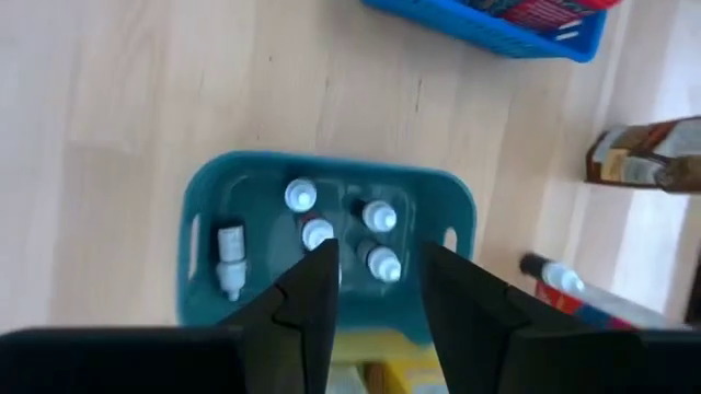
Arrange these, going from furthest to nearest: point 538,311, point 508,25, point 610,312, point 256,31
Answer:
point 610,312
point 256,31
point 508,25
point 538,311

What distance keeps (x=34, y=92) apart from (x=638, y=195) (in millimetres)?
444

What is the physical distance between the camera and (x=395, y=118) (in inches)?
9.68

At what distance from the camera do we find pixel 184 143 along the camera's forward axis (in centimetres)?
21.5

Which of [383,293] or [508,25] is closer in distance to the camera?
[508,25]

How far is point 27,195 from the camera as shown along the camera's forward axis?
19.9cm

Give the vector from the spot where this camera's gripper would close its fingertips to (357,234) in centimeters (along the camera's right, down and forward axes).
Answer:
(-0.4, 0.9, 13.8)

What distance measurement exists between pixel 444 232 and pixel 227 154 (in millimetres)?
138

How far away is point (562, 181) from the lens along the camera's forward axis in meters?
0.29

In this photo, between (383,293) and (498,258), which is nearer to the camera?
(383,293)

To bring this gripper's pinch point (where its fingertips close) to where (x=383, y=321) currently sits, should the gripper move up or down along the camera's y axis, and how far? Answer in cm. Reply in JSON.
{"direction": "down", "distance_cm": 6.1}

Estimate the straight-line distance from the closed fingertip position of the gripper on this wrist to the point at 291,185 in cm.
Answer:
10.0

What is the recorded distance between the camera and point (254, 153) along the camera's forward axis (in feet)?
0.55

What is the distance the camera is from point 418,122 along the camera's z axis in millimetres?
250

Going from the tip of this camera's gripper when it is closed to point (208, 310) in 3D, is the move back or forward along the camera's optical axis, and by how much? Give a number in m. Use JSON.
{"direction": "forward", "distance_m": 0.082}

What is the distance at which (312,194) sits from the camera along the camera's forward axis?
19.5 cm

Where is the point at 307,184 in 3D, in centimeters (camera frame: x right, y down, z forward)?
(-2.3, -0.6, 19.6)

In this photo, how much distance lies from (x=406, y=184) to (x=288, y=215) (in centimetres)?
8.2

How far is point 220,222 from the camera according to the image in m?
0.22

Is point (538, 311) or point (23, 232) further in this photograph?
point (23, 232)

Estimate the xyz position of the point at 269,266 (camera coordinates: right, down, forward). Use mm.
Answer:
(-52, 47, 235)

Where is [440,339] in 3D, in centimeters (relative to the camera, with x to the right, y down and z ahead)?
(2.3, 3.6, 8.8)

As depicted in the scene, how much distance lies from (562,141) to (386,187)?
0.15 metres

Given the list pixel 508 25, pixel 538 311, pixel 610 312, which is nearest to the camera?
pixel 538 311

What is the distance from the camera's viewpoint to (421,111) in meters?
0.25

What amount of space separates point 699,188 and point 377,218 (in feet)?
0.63

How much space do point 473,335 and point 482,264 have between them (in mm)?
225
